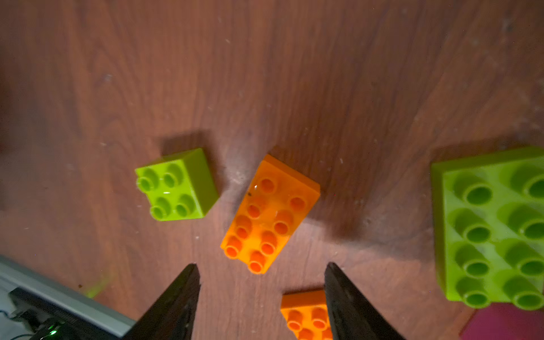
(1) If the short lime-green brick located at <176, 185> were mistakenly moved to exactly where the long orange brick located at <271, 215> is, would it shift to the right or left? Return JSON.
Solution: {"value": "right"}
(2) Which way, right or left in the camera's view, would the short lime-green brick located at <176, 185> move if kicked on the side turned away from the long orange brick located at <271, 215>? Return JSON.
Solution: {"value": "right"}
